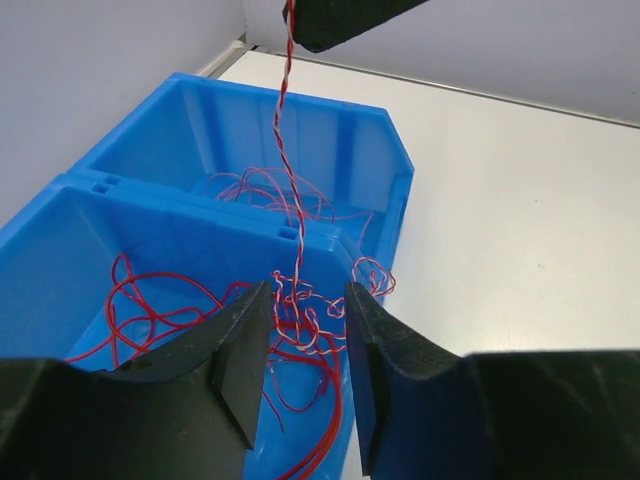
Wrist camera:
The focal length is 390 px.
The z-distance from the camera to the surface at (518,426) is 31 mm.
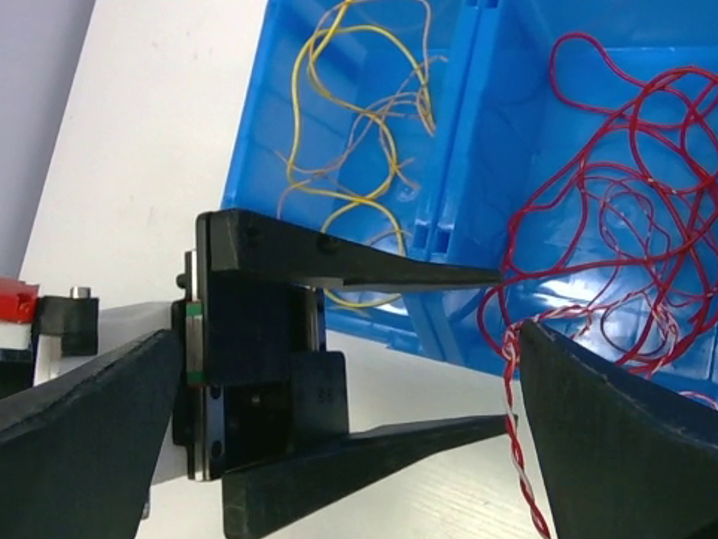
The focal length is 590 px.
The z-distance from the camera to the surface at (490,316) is 362 mm.
